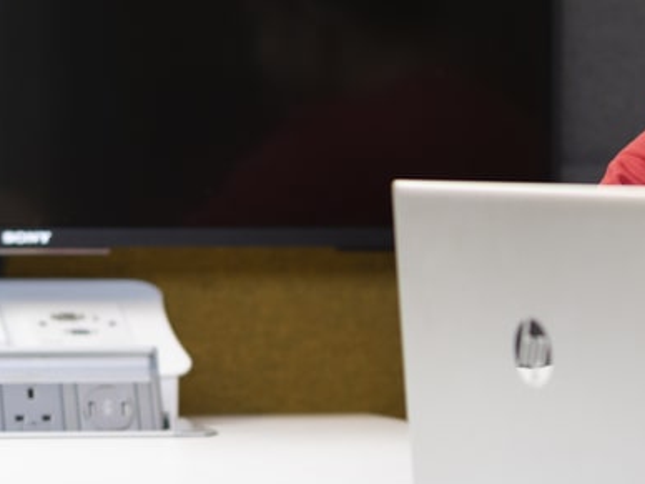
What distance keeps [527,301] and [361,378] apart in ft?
4.23

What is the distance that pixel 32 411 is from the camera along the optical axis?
8.21 ft

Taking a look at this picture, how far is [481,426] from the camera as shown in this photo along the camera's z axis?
5.38ft

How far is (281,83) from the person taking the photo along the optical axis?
267 cm

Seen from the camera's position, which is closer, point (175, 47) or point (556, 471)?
point (556, 471)

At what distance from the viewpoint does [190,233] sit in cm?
268

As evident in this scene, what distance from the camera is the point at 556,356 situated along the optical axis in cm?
154

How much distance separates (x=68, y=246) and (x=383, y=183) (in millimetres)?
340

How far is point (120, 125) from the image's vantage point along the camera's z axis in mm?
2657

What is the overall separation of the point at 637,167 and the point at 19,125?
2.21 feet

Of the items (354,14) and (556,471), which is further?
(354,14)

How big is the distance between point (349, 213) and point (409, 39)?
0.66 feet

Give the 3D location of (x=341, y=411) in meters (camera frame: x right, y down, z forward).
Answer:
(0.02, 0.19, 2.85)

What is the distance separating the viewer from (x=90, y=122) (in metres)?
2.65

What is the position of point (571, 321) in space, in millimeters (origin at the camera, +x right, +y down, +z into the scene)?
(153, 50, 1523)

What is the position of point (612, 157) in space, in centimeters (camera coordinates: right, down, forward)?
(33, -10, 284)

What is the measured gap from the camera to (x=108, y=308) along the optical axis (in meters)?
2.68

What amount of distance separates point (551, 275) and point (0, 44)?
3.97 ft

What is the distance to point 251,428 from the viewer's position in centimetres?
261

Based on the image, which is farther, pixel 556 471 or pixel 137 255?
pixel 137 255

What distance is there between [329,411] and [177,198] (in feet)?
1.10
